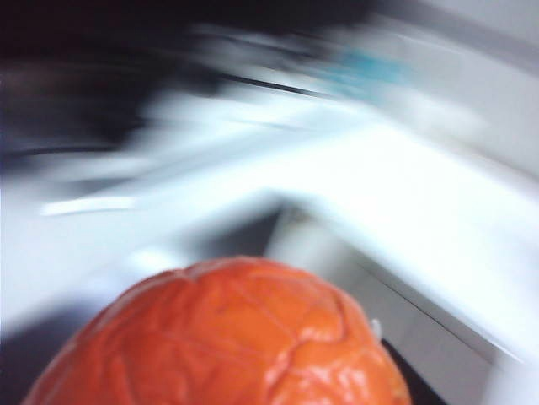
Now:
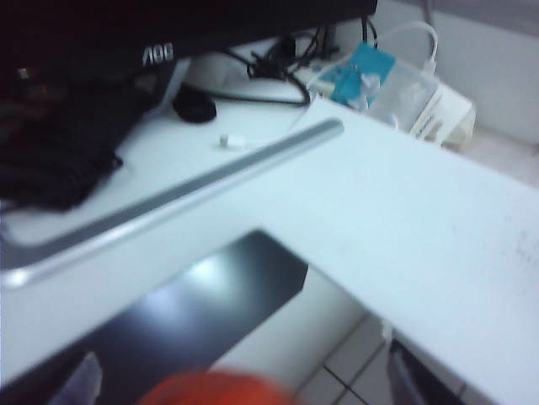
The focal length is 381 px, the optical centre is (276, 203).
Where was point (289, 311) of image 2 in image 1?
[310, 252]
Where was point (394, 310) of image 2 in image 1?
[388, 256]
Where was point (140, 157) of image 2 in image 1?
[166, 123]
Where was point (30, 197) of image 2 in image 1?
[84, 145]
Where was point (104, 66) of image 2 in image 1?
[160, 36]
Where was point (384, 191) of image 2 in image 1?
[373, 170]
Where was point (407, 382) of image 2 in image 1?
on the gripper
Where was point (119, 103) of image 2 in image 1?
[149, 72]
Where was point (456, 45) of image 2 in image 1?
[427, 58]
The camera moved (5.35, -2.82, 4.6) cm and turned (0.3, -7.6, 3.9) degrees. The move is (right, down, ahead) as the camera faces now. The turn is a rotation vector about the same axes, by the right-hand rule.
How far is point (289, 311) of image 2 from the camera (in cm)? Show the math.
In image 1: (310, 252)
Lens distortion: small
With the camera's turn undone = (310, 252) rotated by (-0.3, 7.6, -3.9) degrees = (365, 251)
Disparity in x = 365 − 289 = 76 px
Pixels from centre = 365 − 276 = 89 px
Depth = (focal length × move right − pixels from centre × move ahead) ÷ disparity = (381 × 5.35 − 89 × 4.6) ÷ 76 = (2038.35 − 409.4) ÷ 76 = 1628.95 ÷ 76 = 21.4 cm
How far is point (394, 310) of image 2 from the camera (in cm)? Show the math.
In image 1: (388, 256)
Lens distortion: small
With the camera's turn undone = (388, 256) rotated by (-0.3, 7.6, -3.9) degrees = (449, 251)
Disparity in y = 251 − 310 = -59 px
Pixels from centre = 251 − 203 = 48 px
Depth = (focal length × move down − pixels from centre × move ahead) ÷ disparity = (381 × (-2.82) − 48 × 4.6) ÷ (-59) = (-1074.42 − 220.8) ÷ (-59) = -1295.22 ÷ (-59) = 22.0 cm
